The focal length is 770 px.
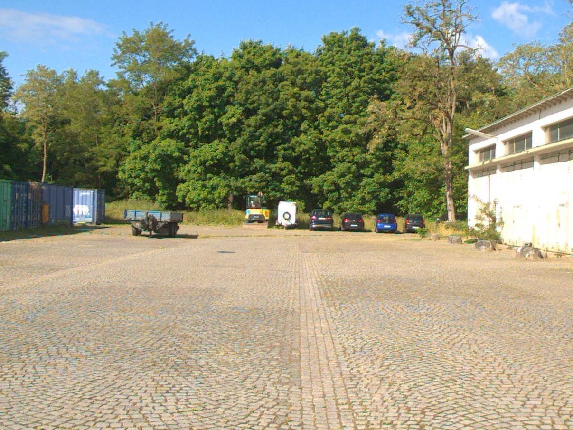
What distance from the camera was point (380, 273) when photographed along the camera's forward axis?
61.8ft

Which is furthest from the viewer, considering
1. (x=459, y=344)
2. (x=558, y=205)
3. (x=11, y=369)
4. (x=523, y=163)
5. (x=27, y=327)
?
(x=523, y=163)

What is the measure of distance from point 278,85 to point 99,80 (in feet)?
58.6

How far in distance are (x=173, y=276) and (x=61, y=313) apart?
6514 mm

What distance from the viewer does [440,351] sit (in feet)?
28.3

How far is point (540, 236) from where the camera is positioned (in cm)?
3084

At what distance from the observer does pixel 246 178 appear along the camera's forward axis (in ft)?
235

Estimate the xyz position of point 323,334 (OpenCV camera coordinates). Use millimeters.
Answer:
(474, 1481, 9975)

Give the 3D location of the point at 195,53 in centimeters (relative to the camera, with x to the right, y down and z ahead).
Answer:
(-921, -1565, 7854)

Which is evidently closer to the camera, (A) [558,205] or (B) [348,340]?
(B) [348,340]

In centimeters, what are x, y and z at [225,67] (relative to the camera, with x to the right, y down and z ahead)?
(-587, -1361, 7436)

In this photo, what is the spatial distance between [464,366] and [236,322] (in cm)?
394

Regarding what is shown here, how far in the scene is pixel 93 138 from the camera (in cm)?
7797

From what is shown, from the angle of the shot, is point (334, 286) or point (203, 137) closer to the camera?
point (334, 286)

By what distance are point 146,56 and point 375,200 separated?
2771 cm

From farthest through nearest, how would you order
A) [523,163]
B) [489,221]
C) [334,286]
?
[489,221] → [523,163] → [334,286]

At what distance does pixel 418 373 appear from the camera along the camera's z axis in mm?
7342

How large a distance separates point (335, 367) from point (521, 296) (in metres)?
6.74

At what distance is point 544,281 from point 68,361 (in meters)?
11.9

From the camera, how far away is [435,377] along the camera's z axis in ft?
23.8

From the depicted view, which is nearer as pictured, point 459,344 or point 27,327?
point 459,344

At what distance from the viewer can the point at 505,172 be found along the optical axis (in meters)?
36.2

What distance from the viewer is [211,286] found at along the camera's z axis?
15.3m
